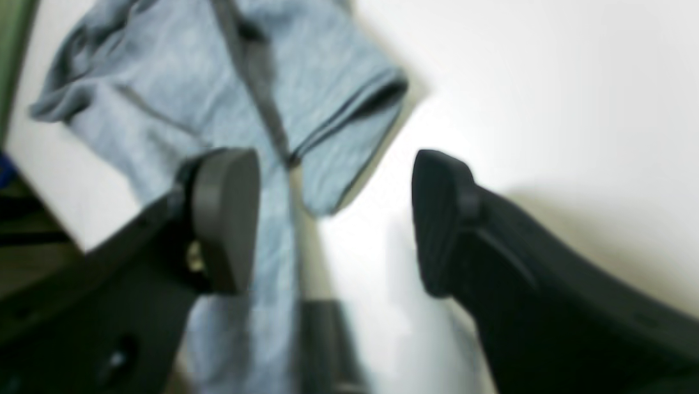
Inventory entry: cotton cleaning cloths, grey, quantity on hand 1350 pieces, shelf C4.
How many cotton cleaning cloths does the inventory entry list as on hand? 1350 pieces
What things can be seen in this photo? Gripper fingers, grey-blue fabric, white surface
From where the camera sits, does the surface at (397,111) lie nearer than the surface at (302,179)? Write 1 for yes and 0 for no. 1
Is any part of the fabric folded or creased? Yes, the fabric has visible folds.
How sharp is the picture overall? Soft and rather blurry
